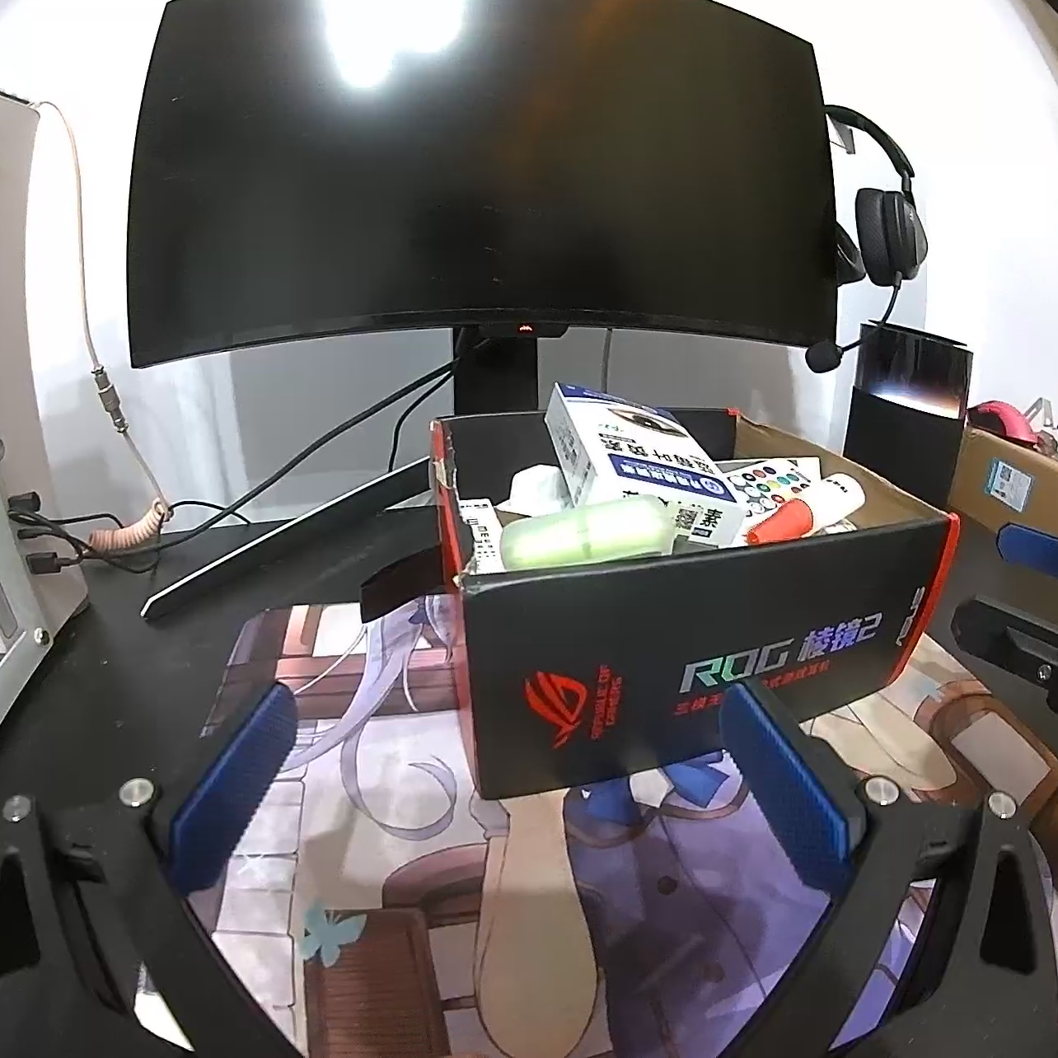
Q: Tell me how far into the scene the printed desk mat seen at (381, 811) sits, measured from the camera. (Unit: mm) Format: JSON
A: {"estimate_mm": 179}
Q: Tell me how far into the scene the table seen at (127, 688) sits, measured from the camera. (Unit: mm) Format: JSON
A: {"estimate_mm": 233}
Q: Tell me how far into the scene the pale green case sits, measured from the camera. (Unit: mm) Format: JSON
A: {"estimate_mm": 148}
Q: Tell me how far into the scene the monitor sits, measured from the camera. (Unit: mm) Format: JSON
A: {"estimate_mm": 289}
